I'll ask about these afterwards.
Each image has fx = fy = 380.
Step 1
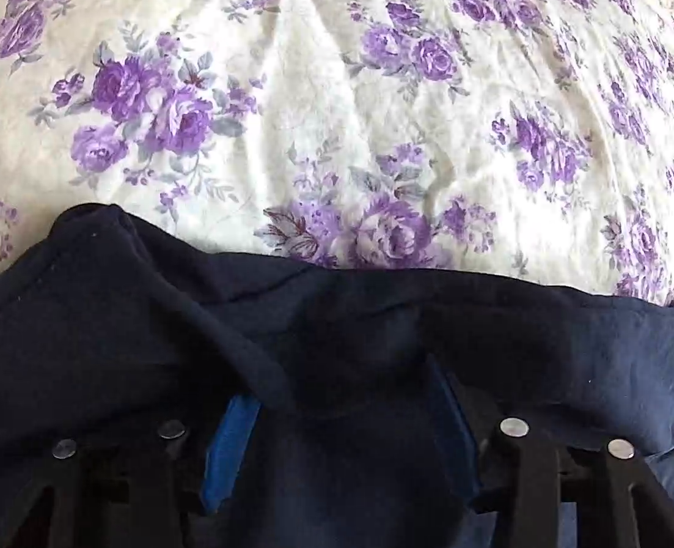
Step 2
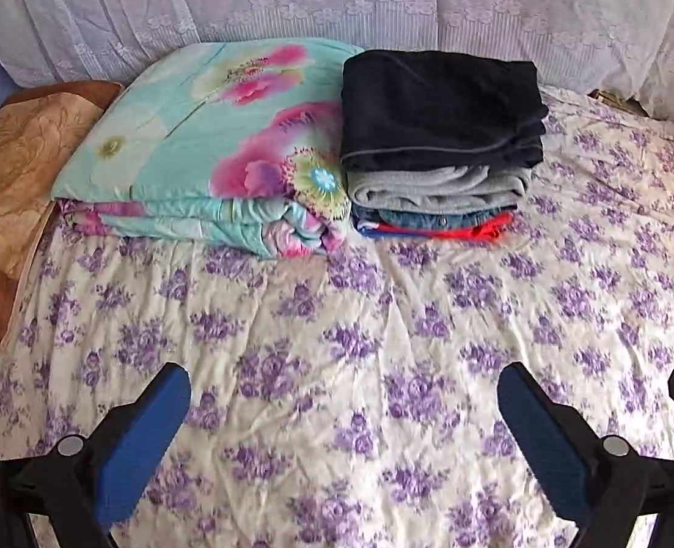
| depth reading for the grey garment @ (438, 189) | 17.4 in |
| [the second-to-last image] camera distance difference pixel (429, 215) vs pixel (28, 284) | 1.8 in |
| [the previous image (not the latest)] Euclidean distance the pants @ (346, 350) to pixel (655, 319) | 7.1 in |
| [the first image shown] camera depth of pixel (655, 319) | 6.1 in |
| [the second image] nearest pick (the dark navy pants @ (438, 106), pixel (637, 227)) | The dark navy pants @ (438, 106) |
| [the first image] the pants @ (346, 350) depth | 4.7 in |
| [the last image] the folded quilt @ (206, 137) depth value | 17.7 in |
